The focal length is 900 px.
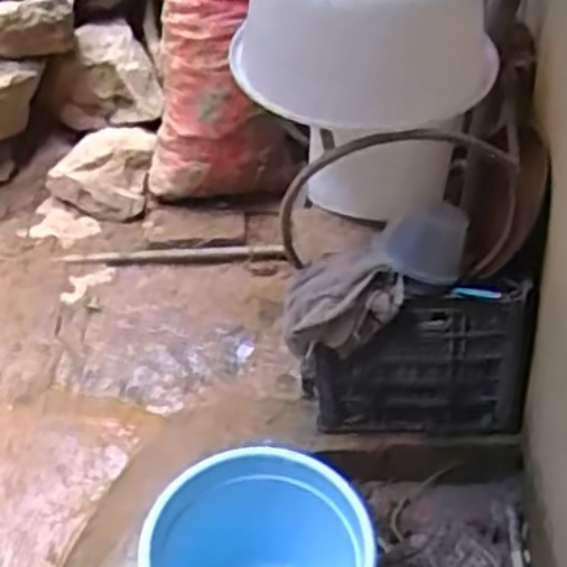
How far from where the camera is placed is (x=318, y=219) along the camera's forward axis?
59.68 inches

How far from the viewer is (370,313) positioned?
1.41m

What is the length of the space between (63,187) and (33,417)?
0.68m

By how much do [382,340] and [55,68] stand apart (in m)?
1.23

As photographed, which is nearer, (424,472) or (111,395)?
(424,472)

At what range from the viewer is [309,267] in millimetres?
1451

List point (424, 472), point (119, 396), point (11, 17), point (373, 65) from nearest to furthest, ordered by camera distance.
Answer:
point (373, 65) → point (424, 472) → point (119, 396) → point (11, 17)

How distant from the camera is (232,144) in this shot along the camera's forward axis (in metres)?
2.15

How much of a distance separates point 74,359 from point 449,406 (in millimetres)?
831

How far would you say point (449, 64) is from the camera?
1.21 meters

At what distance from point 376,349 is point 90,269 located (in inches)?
35.01

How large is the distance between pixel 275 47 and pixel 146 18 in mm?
1053

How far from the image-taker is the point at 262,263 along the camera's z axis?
2.12 m

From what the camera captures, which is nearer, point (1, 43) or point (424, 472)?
point (424, 472)

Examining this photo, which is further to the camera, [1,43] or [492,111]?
[1,43]

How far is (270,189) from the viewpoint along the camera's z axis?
218.8 centimetres

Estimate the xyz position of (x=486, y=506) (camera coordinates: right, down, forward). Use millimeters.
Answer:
(350, 384, 1551)

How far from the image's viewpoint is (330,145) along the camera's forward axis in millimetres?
1262

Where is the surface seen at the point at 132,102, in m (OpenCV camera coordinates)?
(-0.378, -0.452, 2.253)

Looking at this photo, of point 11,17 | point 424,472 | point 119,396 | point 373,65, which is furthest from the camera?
point 11,17

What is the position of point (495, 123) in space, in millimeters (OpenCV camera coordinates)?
(381, -287, 1629)

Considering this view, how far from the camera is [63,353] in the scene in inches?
76.00

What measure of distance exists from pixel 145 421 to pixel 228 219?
23.36 inches
